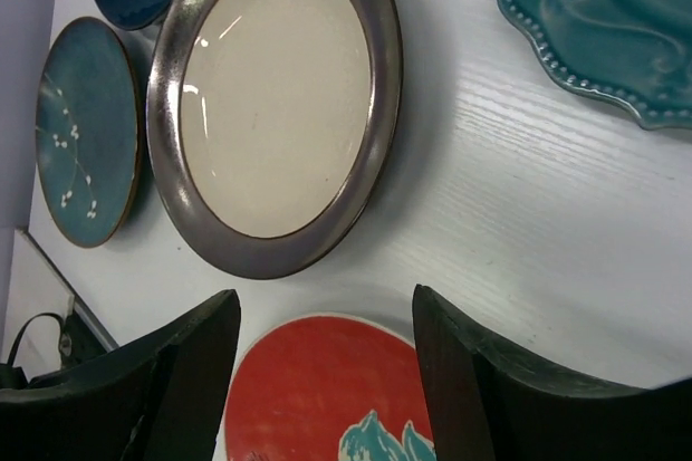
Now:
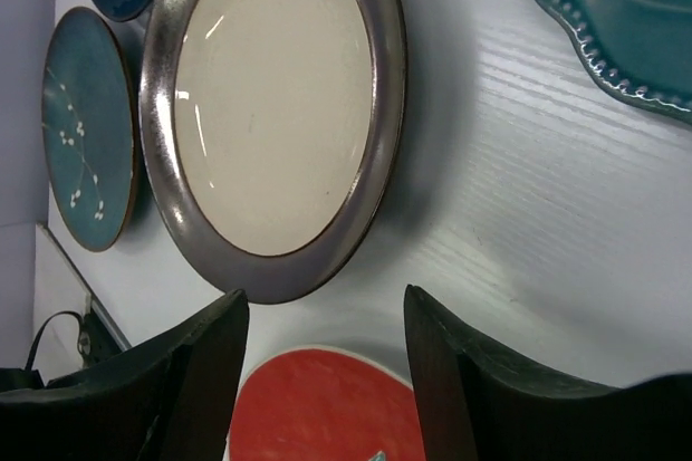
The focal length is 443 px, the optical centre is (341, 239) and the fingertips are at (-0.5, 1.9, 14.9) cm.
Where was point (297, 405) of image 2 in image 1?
[293, 376]
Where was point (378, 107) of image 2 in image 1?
[375, 108]
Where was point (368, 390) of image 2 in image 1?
[363, 351]
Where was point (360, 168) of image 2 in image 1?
[356, 159]
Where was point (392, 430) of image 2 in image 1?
[384, 388]
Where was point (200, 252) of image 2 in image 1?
[201, 237]
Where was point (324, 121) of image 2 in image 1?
[324, 119]
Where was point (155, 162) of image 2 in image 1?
[162, 154]
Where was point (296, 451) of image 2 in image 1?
[290, 422]
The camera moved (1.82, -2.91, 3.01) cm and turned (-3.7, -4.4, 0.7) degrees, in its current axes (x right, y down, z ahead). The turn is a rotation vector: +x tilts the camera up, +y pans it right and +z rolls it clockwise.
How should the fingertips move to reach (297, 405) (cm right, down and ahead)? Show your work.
In image 1: (293, 376)
Lens distortion: small
With the camera's turn undone = (293, 376) rotated by (3.7, 4.4, -0.7) degrees = (329, 345)
Parallax in y = 345 − 405 = -60 px
Pixels from centre = 345 − 239 = 106 px
Depth = (focal length × move down − pixels from centre × move ahead) / parallax = (443 × (-2.91) − 106 × 3.01) / (-60) = (-1289.13 − 319.06) / (-60) = -1608.19 / (-60) = 26.8 cm
Right of the camera = (x − centre x) × depth / focal length = (297 − 341) × 26.8 / 443 = -2.7 cm
Down from the camera = (y − centre y) × depth / focal length = (405 − 239) × 26.8 / 443 = 10.0 cm
From the fingertips = (right, down, depth) − fingertips = (-2.7, 10.0, 26.8) − (-0.5, 1.9, 14.9) = (-2.2, 8.1, 11.9) cm
Would the fingertips close on that exact spot? no
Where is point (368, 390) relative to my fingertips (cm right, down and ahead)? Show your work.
In image 1: (363, 351)
Lens distortion: small
With the camera's turn undone = (363, 351) rotated by (3.7, 4.4, -0.7) degrees = (398, 321)
Parallax in y = 321 − 390 = -69 px
Pixels from centre = 321 − 239 = 82 px
Depth = (focal length × move down − pixels from centre × move ahead) / parallax = (443 × (-2.91) − 82 × 3.01) / (-69) = (-1289.13 − 246.82) / (-69) = -1535.95 / (-69) = 22.3 cm
Right of the camera = (x − centre x) × depth / focal length = (368 − 341) × 22.3 / 443 = 1.4 cm
Down from the camera = (y − centre y) × depth / focal length = (390 − 239) × 22.3 / 443 = 7.6 cm
From the fingertips = (right, down, depth) − fingertips = (1.4, 7.6, 22.3) − (-0.5, 1.9, 14.9) = (1.9, 5.7, 7.4) cm
Would the fingertips close on that exact spot? no
